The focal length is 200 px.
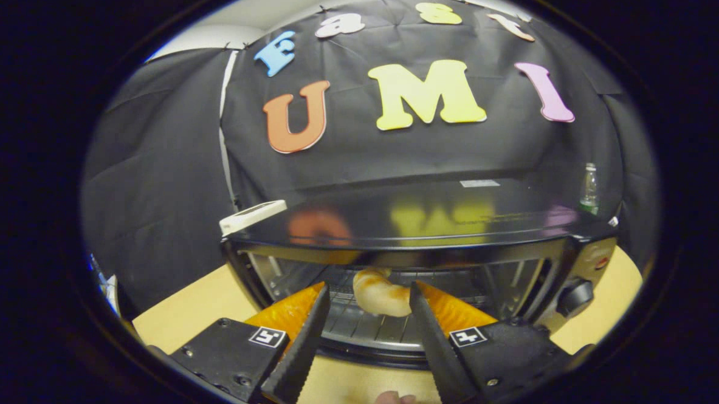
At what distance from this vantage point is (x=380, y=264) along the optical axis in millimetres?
104

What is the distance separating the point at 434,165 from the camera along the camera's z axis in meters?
0.530

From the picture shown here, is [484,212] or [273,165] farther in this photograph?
[273,165]

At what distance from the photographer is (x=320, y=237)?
13.3 cm

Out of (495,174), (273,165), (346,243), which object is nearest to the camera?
(346,243)

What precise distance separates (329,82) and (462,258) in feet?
2.495

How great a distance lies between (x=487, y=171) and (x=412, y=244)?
1.713 ft

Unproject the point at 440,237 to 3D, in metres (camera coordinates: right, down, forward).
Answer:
(0.046, 0.023, 0.101)

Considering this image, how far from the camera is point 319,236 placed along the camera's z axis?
136 mm

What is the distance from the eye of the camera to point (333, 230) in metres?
0.144

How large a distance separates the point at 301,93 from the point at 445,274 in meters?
0.815

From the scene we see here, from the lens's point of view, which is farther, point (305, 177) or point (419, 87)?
point (305, 177)

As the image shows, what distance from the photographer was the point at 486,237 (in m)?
0.089

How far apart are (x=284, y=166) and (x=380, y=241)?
693 millimetres

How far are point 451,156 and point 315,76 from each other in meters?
0.619

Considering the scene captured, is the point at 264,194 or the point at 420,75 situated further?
the point at 264,194

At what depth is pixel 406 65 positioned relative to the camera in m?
0.508

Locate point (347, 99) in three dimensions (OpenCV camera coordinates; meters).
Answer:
(-0.043, -0.395, 0.581)

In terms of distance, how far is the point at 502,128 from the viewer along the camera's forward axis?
1.403ft

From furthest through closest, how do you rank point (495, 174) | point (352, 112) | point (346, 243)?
1. point (352, 112)
2. point (495, 174)
3. point (346, 243)

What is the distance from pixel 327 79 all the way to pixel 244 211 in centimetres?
61.6

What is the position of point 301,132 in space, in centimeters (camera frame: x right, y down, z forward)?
(-21.5, -29.1, 65.8)

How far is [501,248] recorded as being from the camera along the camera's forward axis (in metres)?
0.078
